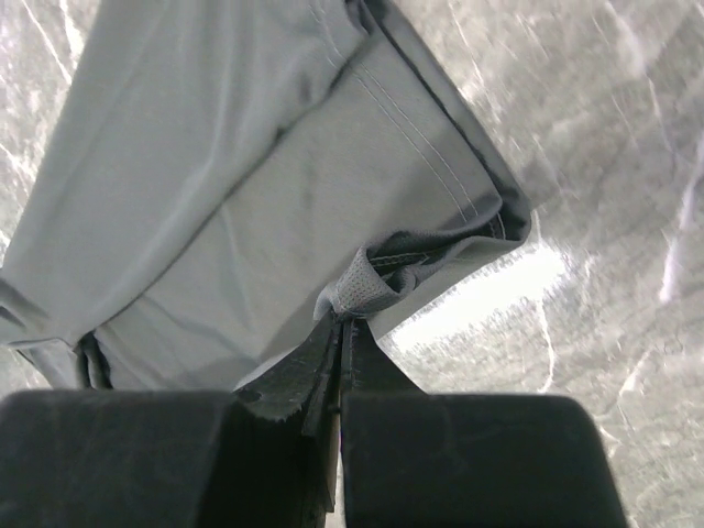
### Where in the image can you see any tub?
No tub in view, so I can't say.

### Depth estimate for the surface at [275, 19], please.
19.3 centimeters.

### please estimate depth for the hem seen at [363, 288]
13.3 centimeters.

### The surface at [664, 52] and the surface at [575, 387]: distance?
13.4 centimeters.

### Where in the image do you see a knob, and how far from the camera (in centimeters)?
I don't see any knob in this image.

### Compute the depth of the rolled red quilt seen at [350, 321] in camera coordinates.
No rolled red quilt in view, so I can't say.

